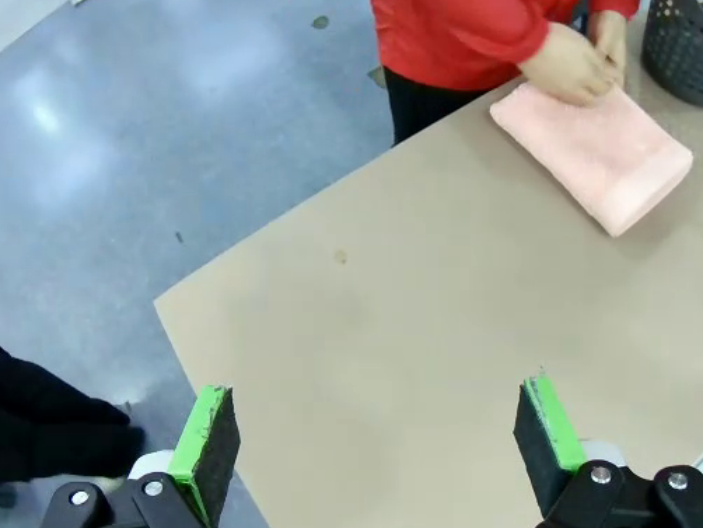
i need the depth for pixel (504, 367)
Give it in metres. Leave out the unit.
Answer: 0.59
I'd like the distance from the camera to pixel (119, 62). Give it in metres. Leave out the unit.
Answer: 2.19
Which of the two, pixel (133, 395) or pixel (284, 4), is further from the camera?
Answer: pixel (284, 4)
